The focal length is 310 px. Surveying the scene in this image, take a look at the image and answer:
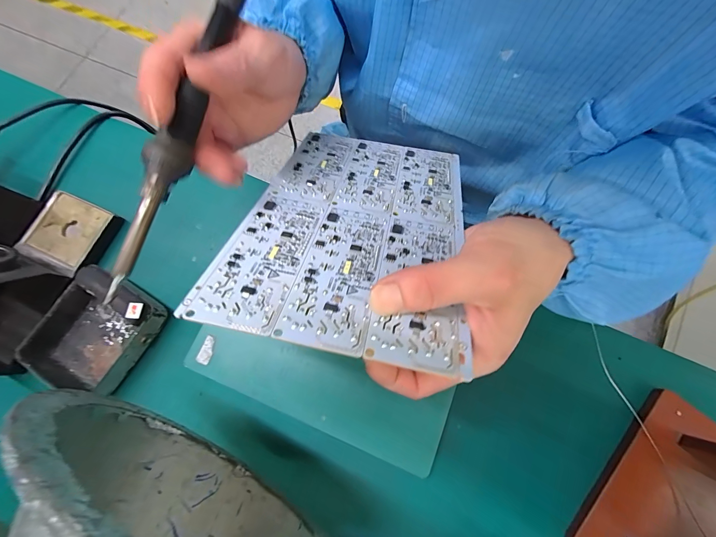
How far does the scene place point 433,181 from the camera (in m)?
0.241

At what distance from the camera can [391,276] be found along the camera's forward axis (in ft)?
0.487

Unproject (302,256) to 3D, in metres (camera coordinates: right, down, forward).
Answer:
(-0.031, -0.007, 0.175)

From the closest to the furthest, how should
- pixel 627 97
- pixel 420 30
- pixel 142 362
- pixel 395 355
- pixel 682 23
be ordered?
pixel 395 355, pixel 682 23, pixel 627 97, pixel 420 30, pixel 142 362

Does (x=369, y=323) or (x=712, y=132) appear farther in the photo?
(x=712, y=132)

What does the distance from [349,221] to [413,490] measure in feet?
0.699

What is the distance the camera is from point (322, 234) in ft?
0.623

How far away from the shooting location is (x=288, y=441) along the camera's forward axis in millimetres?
257

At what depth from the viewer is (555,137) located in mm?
244

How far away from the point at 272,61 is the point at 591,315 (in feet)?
0.834

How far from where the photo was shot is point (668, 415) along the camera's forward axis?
0.244 meters

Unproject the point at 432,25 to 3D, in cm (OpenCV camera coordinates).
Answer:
(5.1, -16.5, 21.1)

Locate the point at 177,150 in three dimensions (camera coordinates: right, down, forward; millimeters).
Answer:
(-95, -62, 165)

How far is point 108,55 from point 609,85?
1.840 m

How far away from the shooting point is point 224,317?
144 mm

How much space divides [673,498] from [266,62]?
39.9 centimetres

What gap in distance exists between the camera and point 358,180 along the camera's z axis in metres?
0.236

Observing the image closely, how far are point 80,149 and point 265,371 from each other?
316 millimetres

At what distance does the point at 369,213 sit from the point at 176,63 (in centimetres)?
13.1

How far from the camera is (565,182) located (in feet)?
0.562

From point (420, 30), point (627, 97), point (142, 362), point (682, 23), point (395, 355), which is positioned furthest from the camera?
point (142, 362)

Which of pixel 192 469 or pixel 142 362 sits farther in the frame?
pixel 142 362

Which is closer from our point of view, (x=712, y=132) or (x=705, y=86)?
(x=705, y=86)
